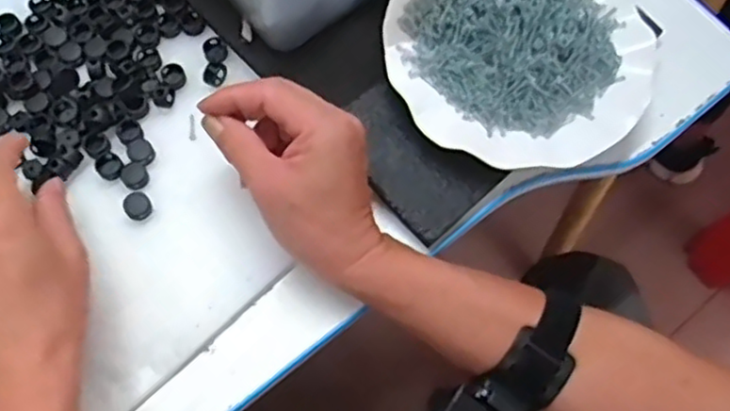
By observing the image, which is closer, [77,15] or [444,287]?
[444,287]

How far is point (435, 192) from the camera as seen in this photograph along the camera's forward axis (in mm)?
456

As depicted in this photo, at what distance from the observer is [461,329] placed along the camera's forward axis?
398 millimetres

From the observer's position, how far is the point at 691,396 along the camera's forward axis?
371mm

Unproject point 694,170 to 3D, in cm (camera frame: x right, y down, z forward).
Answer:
(55.1, -5.9, 115.2)

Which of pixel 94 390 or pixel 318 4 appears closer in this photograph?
pixel 94 390

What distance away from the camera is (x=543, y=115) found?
0.464 meters

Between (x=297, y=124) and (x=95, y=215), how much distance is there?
0.526 ft

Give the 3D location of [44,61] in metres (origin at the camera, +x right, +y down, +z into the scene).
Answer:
(-0.229, -0.103, 0.484)

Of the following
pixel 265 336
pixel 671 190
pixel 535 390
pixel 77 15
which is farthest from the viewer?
pixel 671 190

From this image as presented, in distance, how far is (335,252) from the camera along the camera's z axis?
399 millimetres

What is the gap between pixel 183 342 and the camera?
1.388ft

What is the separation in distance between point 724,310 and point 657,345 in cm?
89.6

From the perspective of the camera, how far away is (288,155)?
0.390 meters

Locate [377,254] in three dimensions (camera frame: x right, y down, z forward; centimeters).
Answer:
(0.7, 2.9, 40.3)

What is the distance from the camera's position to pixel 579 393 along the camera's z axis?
0.393 meters

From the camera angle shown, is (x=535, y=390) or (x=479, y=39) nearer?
(x=535, y=390)

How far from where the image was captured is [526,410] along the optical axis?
39.5 centimetres

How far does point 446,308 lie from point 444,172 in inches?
3.98

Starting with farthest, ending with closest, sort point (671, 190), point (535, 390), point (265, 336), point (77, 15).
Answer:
point (671, 190)
point (77, 15)
point (265, 336)
point (535, 390)

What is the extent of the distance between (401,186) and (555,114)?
11.6 cm

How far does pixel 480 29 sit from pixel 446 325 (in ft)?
0.678

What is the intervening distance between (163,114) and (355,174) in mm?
165
